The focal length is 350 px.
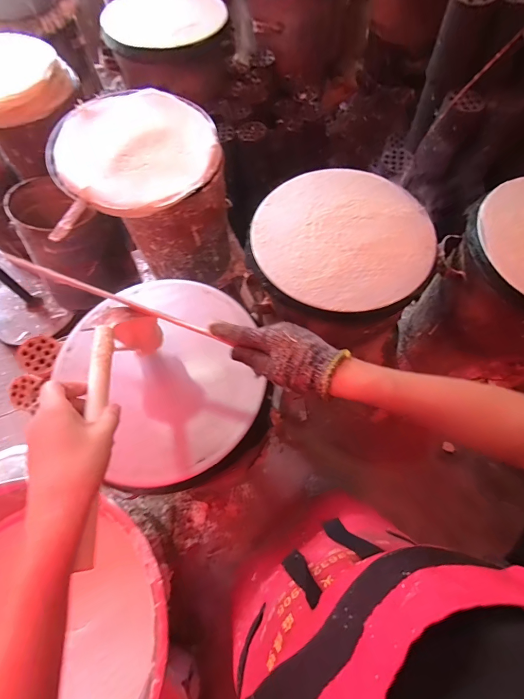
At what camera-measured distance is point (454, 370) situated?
1.01m

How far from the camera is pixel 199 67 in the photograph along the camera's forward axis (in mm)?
1225

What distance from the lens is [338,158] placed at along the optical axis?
73.30 inches

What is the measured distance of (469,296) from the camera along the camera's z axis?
2.564 ft

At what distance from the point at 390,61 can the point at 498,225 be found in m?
1.42

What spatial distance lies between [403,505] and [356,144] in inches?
63.91

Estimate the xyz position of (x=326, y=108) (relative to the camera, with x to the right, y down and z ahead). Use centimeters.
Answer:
(36.4, -136.5, 199.7)

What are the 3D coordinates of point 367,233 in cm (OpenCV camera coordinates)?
(21.6, -23.7, 71.8)

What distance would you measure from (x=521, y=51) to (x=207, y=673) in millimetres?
1885

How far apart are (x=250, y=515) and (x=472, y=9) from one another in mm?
1539

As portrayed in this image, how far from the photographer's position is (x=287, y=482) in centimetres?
132.5

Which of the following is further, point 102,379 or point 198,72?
point 198,72

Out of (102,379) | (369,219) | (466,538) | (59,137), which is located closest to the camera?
(102,379)

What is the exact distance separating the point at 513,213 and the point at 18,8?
219.1cm

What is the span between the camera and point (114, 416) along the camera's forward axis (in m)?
0.33

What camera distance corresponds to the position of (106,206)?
29.70 inches

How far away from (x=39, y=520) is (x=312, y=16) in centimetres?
173.6

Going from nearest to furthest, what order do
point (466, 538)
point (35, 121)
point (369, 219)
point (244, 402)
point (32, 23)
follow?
1. point (244, 402)
2. point (369, 219)
3. point (35, 121)
4. point (466, 538)
5. point (32, 23)

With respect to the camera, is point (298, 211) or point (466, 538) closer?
point (298, 211)

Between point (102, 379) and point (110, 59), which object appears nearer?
point (102, 379)

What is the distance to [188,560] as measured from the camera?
120.3 cm

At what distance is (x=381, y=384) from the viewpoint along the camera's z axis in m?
0.36

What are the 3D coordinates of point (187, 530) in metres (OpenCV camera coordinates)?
(-0.263, 0.638, 1.238)
